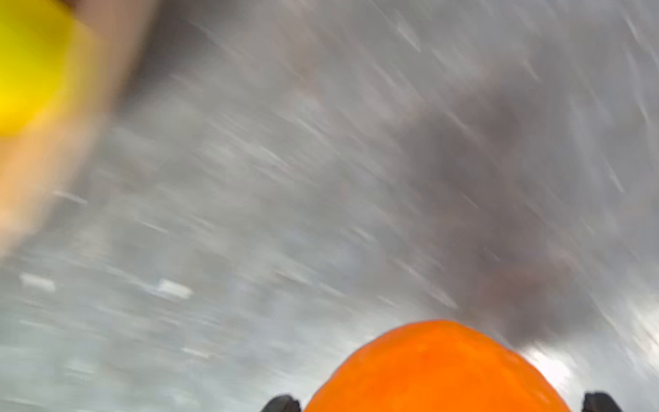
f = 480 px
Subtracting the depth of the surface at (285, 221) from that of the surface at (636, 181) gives -42 millimetres.
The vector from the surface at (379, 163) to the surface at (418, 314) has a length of 45 millimetres.
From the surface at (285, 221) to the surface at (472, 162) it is 62 millimetres.
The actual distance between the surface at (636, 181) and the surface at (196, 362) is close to 150 millimetres.
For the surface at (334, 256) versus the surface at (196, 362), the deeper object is the surface at (196, 362).
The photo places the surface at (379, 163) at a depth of 146 millimetres.
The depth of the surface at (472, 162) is 135 millimetres.
